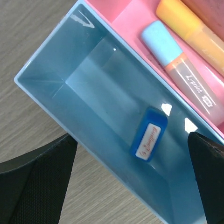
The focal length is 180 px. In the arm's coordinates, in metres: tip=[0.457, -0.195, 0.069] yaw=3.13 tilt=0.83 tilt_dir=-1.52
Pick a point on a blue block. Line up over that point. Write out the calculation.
Blue block: pixel (149, 133)
Going straight down, the gripper lands at: (137, 128)
Error right in the picture ≈ 0.012 m
Error up in the picture ≈ -0.002 m
Picture right, in the arm's axes = (cos(yaw), sin(yaw)) = (cos(3.13), sin(3.13)) = (-1.000, 0.012)
Picture up, in the arm's axes = (-sin(yaw), cos(yaw)) = (-0.012, -1.000)
Move = error right × picture right + error up × picture up = 0.012 × (-1.000, 0.012) + (-0.002) × (-0.012, -1.000) = (-0.012, 0.002) m
New position = tip + move = (0.457, -0.195) + (-0.012, 0.002) = (0.445, -0.193) m
Distance to move = √((-0.012)² + 0.002²) = 0.012 m
Already lined up (within 0.02 m)? 0.012 < 0.02, so yes
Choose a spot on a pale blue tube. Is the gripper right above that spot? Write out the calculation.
Pale blue tube: pixel (183, 77)
Going straight down, the gripper lands at: (137, 128)
Error right in the picture ≈ 0.043 m
Error up in the picture ≈ 0.051 m
Picture right, in the arm's axes = (cos(yaw), sin(yaw)) = (cos(3.13), sin(3.13)) = (-1.000, 0.012)
Picture up, in the arm's axes = (-sin(yaw), cos(yaw)) = (-0.012, -1.000)
Move = error right × picture right + error up × picture up = 0.043 × (-1.000, 0.012) + 0.051 × (-0.012, -1.000) = (-0.044, -0.050) m
New position = tip + move = (0.457, -0.195) + (-0.044, -0.050) = (0.413, -0.245) m
Distance to move = √((-0.044)² + (-0.050)²) = 0.067 m
Lined up (within 0.02 m)? 0.067 ≥ 0.02, so no
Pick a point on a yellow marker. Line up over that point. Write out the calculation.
Yellow marker: pixel (208, 46)
Going straight down, the gripper lands at: (137, 128)
Error right in the picture ≈ 0.068 m
Error up in the picture ≈ 0.080 m
Picture right, in the arm's axes = (cos(yaw), sin(yaw)) = (cos(3.13), sin(3.13)) = (-1.000, 0.012)
Picture up, in the arm's axes = (-sin(yaw), cos(yaw)) = (-0.012, -1.000)
Move = error right × picture right + error up × picture up = 0.068 × (-1.000, 0.012) + 0.080 × (-0.012, -1.000) = (-0.069, -0.079) m
New position = tip + move = (0.457, -0.195) + (-0.069, -0.079) = (0.388, -0.274) m
Distance to move = √((-0.069)² + (-0.079)²) = 0.105 m
Already lined up (within 0.02 m)? 0.105 ≥ 0.02, so no
